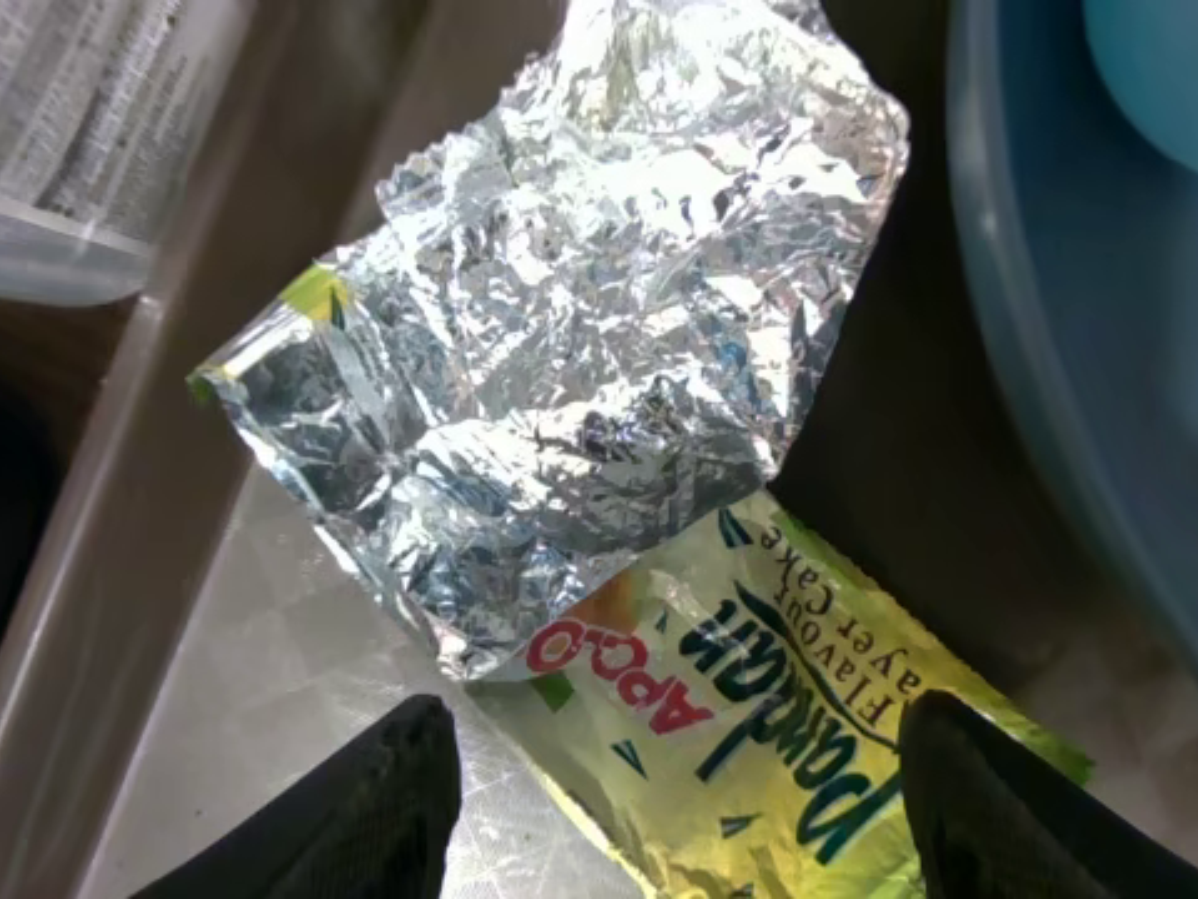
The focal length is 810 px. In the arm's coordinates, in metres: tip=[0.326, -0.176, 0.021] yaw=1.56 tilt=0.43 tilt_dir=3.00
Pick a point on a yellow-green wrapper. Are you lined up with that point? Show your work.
Yellow-green wrapper: at (707, 695)
Spot straight below the gripper: (659, 703)
Error right in the picture ≈ 0.007 m
Error up in the picture ≈ 0.001 m
Picture right, in the arm's axes = (cos(yaw), sin(yaw)) = (cos(1.56), sin(1.56)) = (0.011, 1.000)
Picture up, in the arm's axes = (-sin(yaw), cos(yaw)) = (-1.000, 0.011)
Move = error right · picture right + error up · picture up = 0.007 · (0.011, 1.000) + 0.001 · (-1.000, 0.011) = (-0.001, 0.007) m
New position = tip + move = (0.326, -0.176) + (-0.001, 0.007) = (0.325, -0.169) m
Length of the move = √((-0.001)² + 0.007²) = 0.007 m
Lined up (within 0.02 m)? 0.007 < 0.02, so yes
